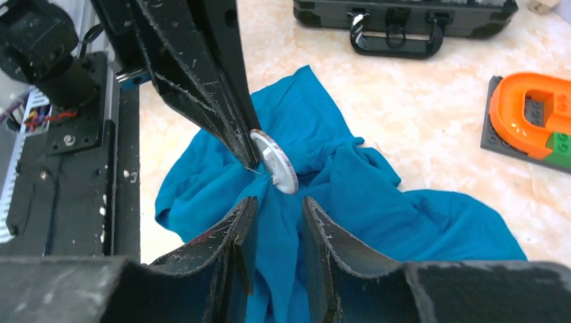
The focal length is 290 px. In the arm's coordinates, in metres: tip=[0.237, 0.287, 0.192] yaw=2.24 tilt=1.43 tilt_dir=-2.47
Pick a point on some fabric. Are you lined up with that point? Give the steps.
Fabric: pixel (423, 225)
Spot straight below the gripper: (285, 276)
Error right in the image: about 0.147 m
Error up in the image: about 0.047 m
Image right, in the arm's axes = (cos(yaw), sin(yaw)) = (cos(2.24), sin(2.24)) = (-0.620, 0.784)
Image up, in the arm's axes = (-sin(yaw), cos(yaw)) = (-0.784, -0.620)
Move = error right * image right + error up * image up = 0.147 * (-0.620, 0.784) + 0.047 * (-0.784, -0.620) = (-0.128, 0.086) m
Goal = tip + move = (0.237, 0.287) + (-0.128, 0.086) = (0.109, 0.373) m
Length of the move = sqrt((-0.128)^2 + 0.086^2) = 0.154 m
Lined up (within 0.02 m)? 0.154 >= 0.02, so no
